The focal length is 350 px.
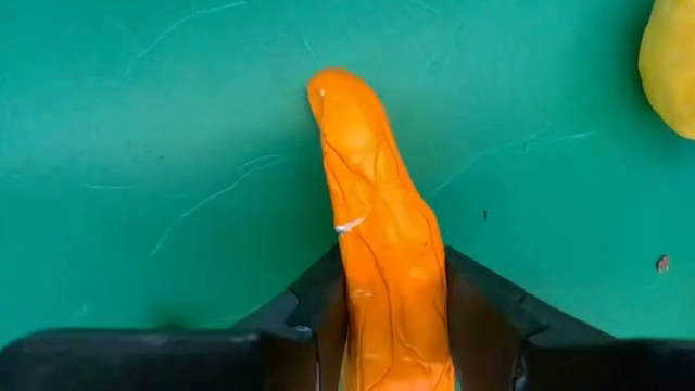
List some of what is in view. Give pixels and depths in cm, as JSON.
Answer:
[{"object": "orange carrot", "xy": [382, 235], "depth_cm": 9.1}]

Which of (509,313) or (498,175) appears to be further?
(498,175)

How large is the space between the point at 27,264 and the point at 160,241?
0.120 feet

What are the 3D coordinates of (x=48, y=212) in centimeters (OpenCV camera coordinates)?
(-8.7, 0.4, 10.0)

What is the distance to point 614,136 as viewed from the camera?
0.415 feet

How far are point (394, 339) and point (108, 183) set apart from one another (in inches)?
3.60

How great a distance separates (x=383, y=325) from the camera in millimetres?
86

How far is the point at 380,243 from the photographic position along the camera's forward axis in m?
0.09

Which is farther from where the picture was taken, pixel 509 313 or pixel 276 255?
pixel 276 255

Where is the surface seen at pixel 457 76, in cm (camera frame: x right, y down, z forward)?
(3.5, -4.0, 11.5)

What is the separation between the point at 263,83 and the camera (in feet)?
0.34

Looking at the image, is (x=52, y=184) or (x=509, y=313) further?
(x=52, y=184)

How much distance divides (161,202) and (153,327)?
0.04 metres

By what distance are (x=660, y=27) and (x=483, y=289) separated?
10.9 cm

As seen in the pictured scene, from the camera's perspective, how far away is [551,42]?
0.12 metres

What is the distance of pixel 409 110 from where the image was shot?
0.372ft

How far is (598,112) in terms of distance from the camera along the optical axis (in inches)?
4.90

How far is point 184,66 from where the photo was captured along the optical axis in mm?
101
